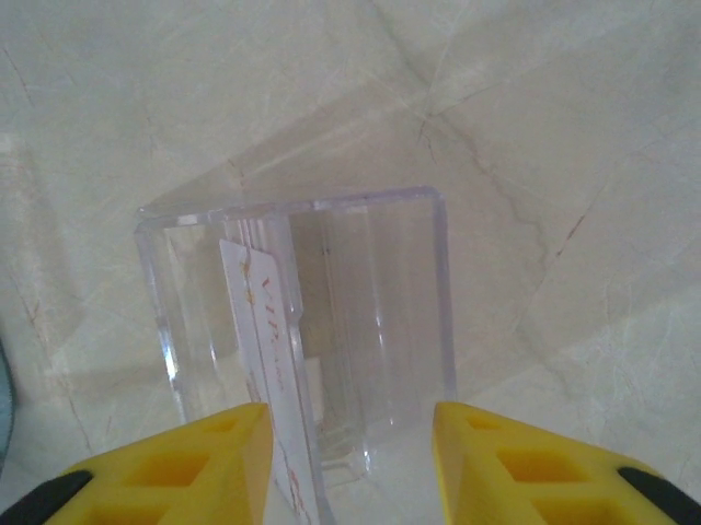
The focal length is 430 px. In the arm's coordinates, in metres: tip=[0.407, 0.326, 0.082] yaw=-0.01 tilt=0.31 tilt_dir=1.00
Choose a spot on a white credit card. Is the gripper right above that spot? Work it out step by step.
White credit card: at (268, 329)
Spot straight below the gripper: (321, 328)
Gap right in the image ≈ -0.017 m
Gap up in the image ≈ 0.015 m
Image right, in the arm's axes = (cos(yaw), sin(yaw)) = (cos(-0.01), sin(-0.01)) = (1.000, -0.010)
Image up, in the arm's axes = (-sin(yaw), cos(yaw)) = (0.010, 1.000)
Move = gap right × image right + gap up × image up = -0.017 × (1.000, -0.010) + 0.015 × (0.010, 1.000) = (-0.017, 0.015) m
New position = tip + move = (0.407, 0.326) + (-0.017, 0.015) = (0.390, 0.341) m
Length of the move = √((-0.017)² + 0.015²) = 0.023 m
Lined up (within 0.02 m)? 0.023 ≥ 0.02, so no
